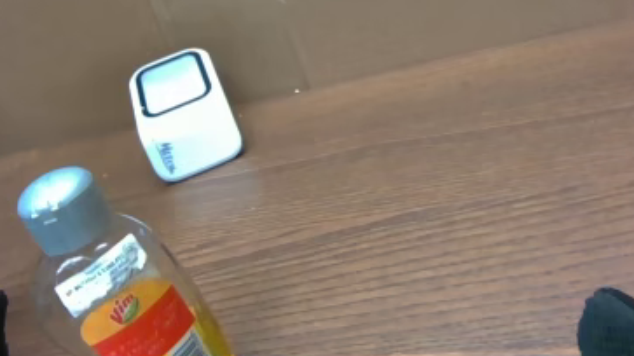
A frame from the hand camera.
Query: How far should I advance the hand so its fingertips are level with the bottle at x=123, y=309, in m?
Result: About 0.101m along the axis.
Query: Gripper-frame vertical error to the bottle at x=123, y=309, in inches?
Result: It's 3.8in down.
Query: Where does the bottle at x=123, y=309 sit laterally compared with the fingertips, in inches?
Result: That's 3.0in left.
